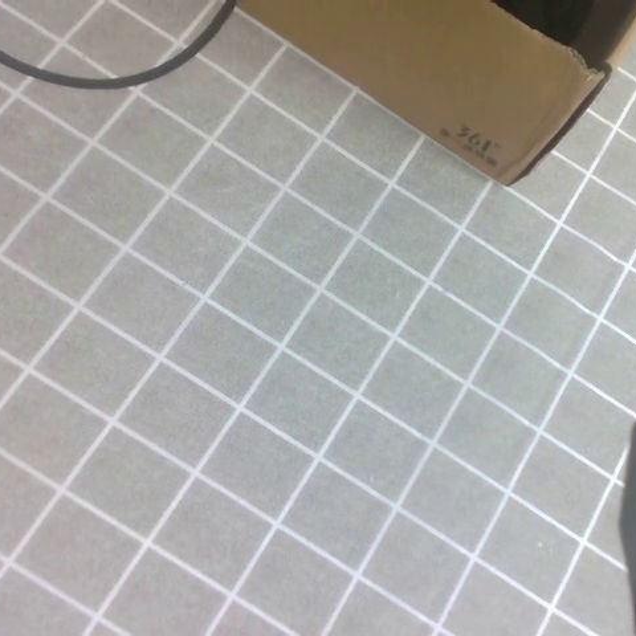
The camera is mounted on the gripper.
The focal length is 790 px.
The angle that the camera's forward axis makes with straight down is 17 deg.
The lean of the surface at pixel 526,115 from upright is 1 deg.
